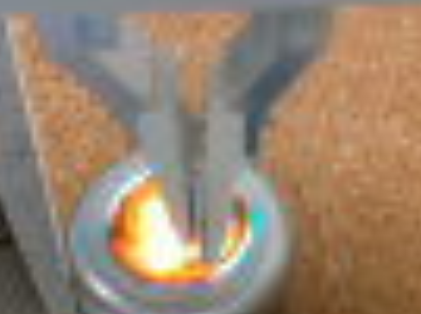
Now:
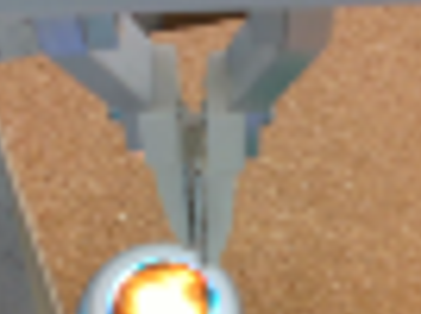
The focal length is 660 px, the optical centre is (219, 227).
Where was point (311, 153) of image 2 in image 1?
[400, 53]
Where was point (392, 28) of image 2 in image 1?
out of view
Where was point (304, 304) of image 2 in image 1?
[381, 239]
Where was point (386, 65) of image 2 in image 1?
out of view
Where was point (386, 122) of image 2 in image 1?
out of view
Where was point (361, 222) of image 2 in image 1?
out of view
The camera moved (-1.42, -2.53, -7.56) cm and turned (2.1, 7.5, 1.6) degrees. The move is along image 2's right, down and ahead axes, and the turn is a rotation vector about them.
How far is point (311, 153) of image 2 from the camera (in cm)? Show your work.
Same point in image 1: (400, 53)
Lens distortion: small
With the camera's turn undone = (400, 53) rotated by (-2.1, -7.5, -1.6) degrees = (304, 79)
Disparity in y = 79 - 153 = -74 px
Pixels from centre = 79 - 227 = -148 px
Depth = (focal length * move down - pixels from centre * move ahead) / disparity = (660 * (-2.53) - (-148) * (-7.56)) / (-74) = (-1669.8 - 1118.88) / (-74) = -2788.68 / (-74) = 37.7 cm
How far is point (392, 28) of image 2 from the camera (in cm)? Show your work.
Same point in image 1: out of view, so can't triangulate
Depth ≈ 46.2 cm
